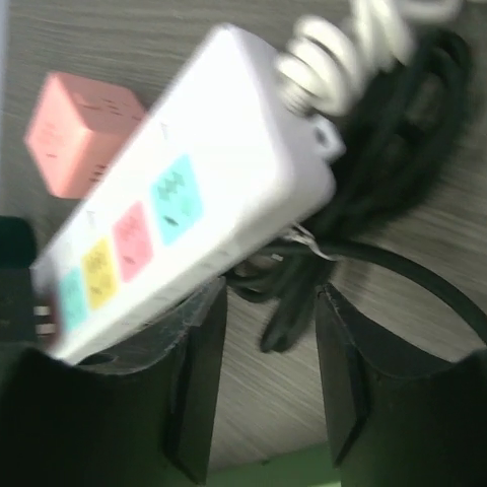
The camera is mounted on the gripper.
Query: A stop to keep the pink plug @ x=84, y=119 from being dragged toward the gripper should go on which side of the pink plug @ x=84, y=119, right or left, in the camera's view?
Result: right
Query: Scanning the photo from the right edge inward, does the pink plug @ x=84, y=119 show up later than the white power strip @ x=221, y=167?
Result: yes
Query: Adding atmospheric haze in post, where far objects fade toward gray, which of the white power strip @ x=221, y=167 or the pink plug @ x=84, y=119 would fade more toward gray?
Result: the pink plug
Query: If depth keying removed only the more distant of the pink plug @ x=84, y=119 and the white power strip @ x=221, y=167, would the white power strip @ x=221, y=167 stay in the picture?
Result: yes
